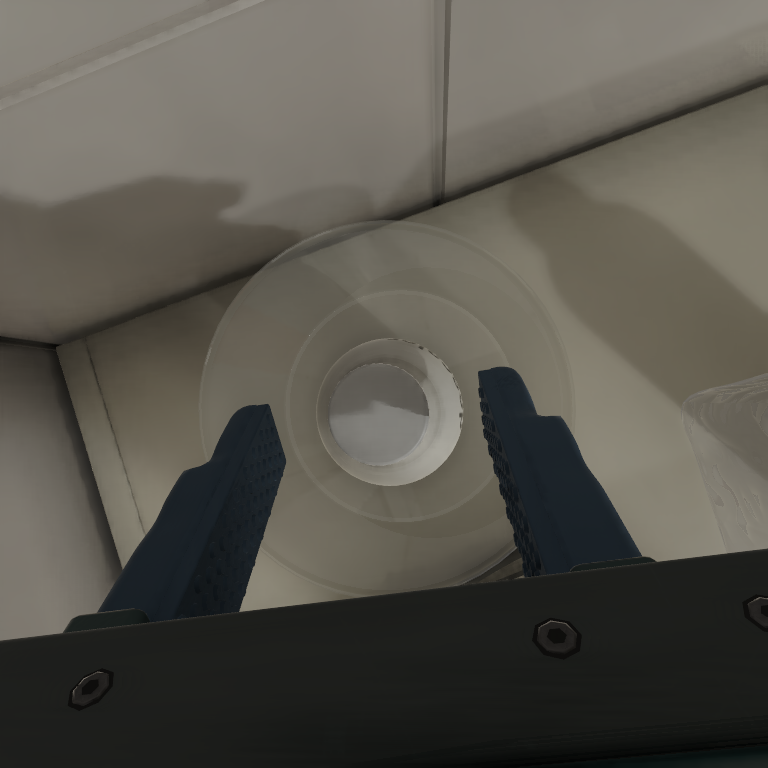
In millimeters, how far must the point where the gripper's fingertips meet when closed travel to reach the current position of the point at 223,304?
140

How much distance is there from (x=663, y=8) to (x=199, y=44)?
0.137m

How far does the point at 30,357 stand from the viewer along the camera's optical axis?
26.0 centimetres

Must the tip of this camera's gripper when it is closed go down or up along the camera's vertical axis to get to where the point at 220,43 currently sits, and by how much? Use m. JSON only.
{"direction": "up", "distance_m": 0.084}

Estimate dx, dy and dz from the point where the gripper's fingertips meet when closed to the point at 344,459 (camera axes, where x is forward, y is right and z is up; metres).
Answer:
(0.032, -0.012, -0.016)

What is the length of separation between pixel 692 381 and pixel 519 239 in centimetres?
9.8

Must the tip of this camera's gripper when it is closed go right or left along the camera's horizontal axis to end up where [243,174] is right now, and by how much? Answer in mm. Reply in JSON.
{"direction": "left", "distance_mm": 44}

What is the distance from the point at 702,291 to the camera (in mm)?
239

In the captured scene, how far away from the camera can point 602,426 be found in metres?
0.242

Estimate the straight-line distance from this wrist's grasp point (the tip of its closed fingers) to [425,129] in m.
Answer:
0.104

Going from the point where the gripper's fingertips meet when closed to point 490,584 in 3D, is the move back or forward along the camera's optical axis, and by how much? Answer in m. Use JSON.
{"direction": "back", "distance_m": 0.090}

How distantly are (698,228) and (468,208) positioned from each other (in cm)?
10.1

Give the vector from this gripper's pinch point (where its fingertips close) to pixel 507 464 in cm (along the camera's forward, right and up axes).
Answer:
(-4.5, 2.6, -0.6)

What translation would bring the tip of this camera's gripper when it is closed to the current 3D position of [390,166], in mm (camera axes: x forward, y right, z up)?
(54, 4, 92)

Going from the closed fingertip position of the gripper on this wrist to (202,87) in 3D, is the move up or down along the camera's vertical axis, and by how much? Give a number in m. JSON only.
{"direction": "up", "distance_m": 0.081}

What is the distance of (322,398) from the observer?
0.618ft

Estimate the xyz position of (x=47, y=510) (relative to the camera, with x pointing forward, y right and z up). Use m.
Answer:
(0.238, -0.147, -0.055)

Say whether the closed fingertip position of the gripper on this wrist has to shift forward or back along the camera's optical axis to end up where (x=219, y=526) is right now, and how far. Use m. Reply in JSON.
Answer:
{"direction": "back", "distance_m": 0.046}

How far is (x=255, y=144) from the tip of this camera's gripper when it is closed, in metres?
0.089

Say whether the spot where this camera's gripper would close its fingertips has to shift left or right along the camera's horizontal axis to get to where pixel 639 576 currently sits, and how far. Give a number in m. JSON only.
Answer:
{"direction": "right", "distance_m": 0.030}
